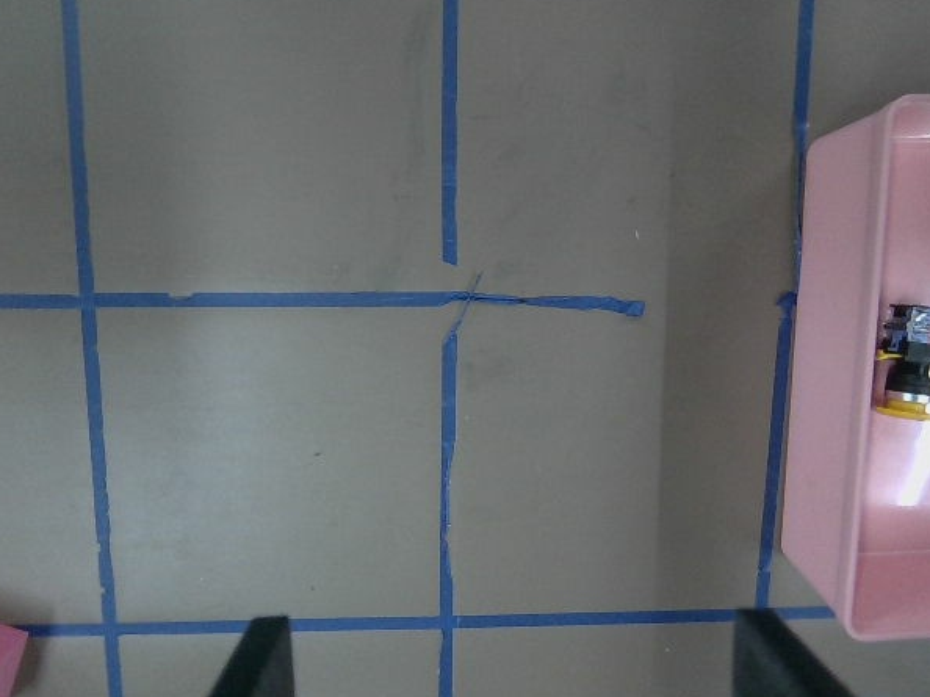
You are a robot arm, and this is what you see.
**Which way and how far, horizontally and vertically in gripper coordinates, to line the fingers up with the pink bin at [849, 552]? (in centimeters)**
22.4 cm to the right and 8.4 cm down

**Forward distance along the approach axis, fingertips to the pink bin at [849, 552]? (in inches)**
10.6 in

